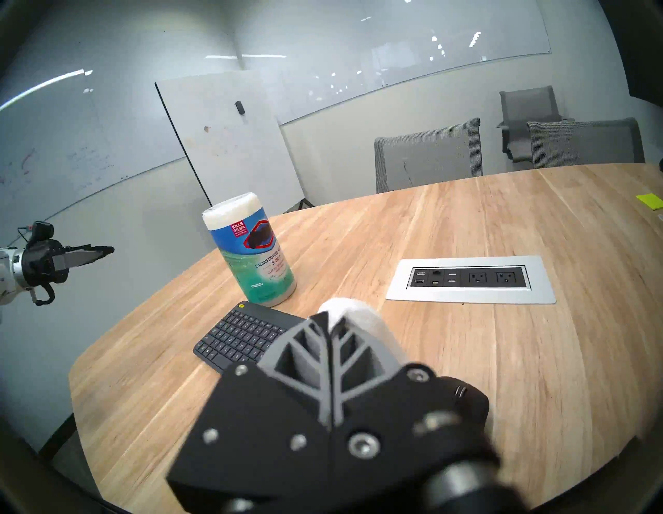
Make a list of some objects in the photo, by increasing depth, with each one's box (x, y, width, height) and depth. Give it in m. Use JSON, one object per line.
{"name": "table power outlet panel", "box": [387, 256, 169, 48], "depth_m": 0.349}
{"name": "black keyboard", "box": [193, 301, 111, 73], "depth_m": 0.419}
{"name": "disinfecting wipes canister", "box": [202, 193, 94, 113], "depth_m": 0.426}
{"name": "gray mesh chair", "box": [374, 118, 109, 75], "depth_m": 0.915}
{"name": "gray mesh chair", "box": [497, 86, 68, 77], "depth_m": 1.699}
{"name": "white board", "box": [156, 71, 148, 145], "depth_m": 2.150}
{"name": "white board", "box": [227, 0, 323, 124], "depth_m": 2.354}

